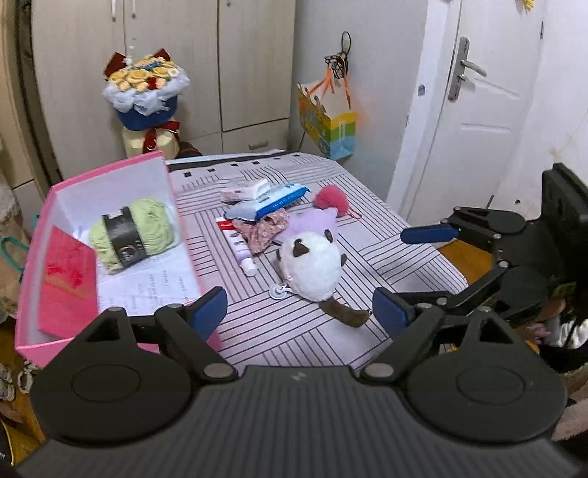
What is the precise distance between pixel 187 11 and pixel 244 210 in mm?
859

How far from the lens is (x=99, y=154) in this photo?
0.815m

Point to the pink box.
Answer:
[33, 257]

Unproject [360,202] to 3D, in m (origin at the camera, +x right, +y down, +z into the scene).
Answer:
(0.123, -0.048, 0.522)

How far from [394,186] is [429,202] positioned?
25.7 centimetres

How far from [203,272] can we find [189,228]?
3.77 inches

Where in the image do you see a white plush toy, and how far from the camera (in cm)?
(312, 267), 31.4 cm

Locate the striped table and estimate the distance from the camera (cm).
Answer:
[386, 239], 44.4 cm

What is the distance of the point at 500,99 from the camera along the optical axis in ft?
2.701

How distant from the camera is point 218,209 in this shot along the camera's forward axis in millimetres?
467

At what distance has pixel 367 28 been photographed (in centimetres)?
69.4

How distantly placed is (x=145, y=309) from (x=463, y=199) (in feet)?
4.357

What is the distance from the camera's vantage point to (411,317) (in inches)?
3.97

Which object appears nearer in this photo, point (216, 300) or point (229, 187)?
point (216, 300)

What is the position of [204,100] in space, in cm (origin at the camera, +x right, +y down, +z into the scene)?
(-36.8, -50.3, 97.2)

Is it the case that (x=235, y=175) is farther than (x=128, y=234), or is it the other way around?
(x=235, y=175)

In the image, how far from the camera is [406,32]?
58.5cm

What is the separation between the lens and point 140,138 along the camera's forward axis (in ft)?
2.381

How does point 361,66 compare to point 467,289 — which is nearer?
point 467,289

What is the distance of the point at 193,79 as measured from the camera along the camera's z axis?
889mm
